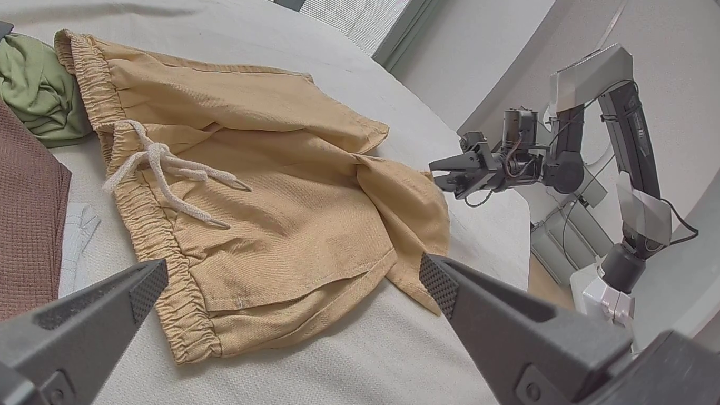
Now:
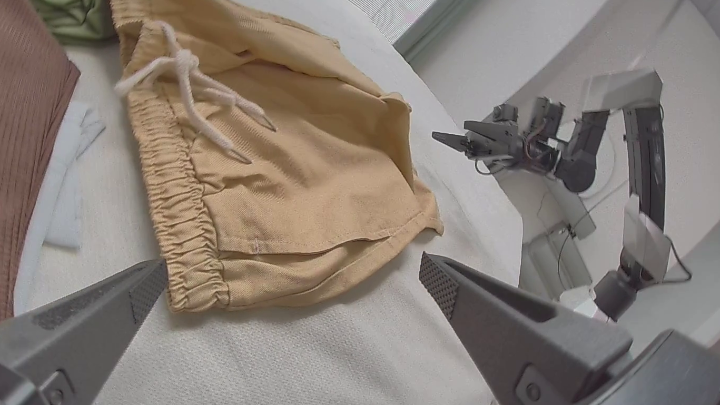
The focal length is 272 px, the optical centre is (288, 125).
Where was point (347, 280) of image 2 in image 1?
[327, 318]
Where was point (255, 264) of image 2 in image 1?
[240, 317]
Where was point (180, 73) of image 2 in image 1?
[154, 166]
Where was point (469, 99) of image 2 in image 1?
[456, 93]
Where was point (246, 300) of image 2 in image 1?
[236, 349]
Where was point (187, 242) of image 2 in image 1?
[181, 309]
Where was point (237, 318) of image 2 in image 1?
[232, 363]
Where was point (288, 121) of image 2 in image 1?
[263, 176]
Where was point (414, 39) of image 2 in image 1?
[394, 44]
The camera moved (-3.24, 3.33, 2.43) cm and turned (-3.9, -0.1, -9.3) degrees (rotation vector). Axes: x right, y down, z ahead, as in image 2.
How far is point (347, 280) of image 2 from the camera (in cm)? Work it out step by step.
Match in image 1: (327, 318)
Lens distortion: too large to triangulate
Depth by eye: about 17.0 cm
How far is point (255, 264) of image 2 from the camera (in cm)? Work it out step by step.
Match in image 1: (240, 317)
Lens distortion: too large to triangulate
Depth by eye: about 13.5 cm
